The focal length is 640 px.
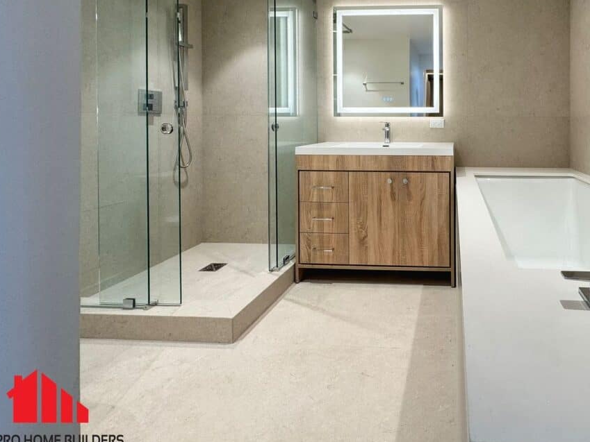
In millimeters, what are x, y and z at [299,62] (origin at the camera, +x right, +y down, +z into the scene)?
(29, -1113, 4483)

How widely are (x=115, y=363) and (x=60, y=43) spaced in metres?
2.03

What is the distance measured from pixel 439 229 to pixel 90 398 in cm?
250

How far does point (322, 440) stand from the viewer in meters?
2.09

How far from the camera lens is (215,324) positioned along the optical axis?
3.09m

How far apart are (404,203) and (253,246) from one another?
1498mm

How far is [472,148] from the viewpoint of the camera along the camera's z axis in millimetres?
4979

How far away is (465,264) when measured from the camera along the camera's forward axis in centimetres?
166

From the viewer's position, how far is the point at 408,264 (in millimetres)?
4248

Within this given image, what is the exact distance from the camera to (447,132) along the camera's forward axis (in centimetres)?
500

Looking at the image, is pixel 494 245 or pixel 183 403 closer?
pixel 494 245

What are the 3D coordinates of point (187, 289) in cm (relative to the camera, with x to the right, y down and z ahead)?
(-61, 39, 367)

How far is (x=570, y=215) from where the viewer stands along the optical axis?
4211 mm

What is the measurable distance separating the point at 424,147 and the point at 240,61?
186 cm

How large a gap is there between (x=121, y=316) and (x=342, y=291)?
1.55 m

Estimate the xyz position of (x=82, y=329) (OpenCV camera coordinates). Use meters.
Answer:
(-1.04, 0.53, 3.19)

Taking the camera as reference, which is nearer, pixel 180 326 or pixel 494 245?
pixel 494 245

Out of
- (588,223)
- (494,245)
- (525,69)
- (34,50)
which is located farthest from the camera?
(525,69)

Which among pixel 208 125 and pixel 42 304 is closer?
pixel 42 304

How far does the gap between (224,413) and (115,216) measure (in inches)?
47.5

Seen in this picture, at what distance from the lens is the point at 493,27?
15.9 feet

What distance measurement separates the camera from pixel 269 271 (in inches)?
162

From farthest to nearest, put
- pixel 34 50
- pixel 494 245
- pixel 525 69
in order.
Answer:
pixel 525 69, pixel 494 245, pixel 34 50
